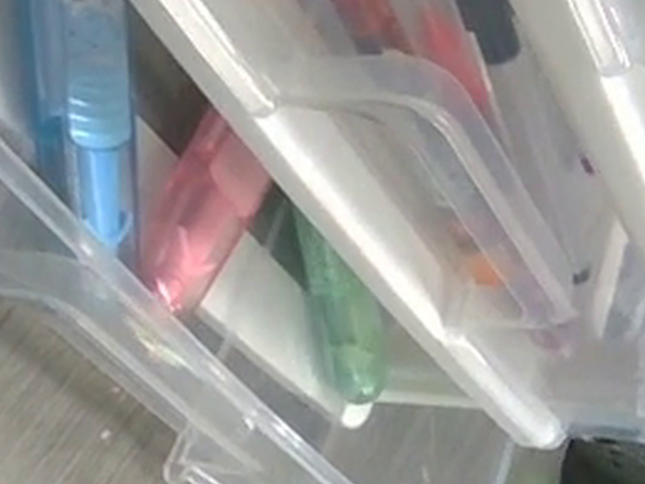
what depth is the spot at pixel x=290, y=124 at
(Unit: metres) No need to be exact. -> 0.21
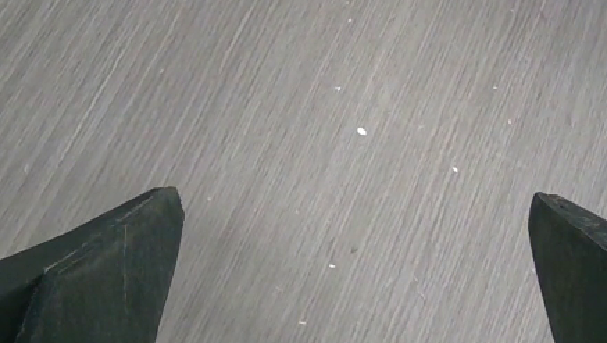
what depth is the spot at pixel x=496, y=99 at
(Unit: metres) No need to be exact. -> 0.37
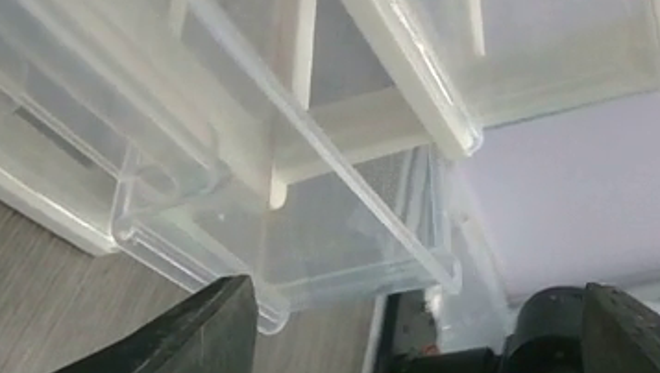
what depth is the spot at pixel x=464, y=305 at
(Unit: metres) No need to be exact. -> 0.69
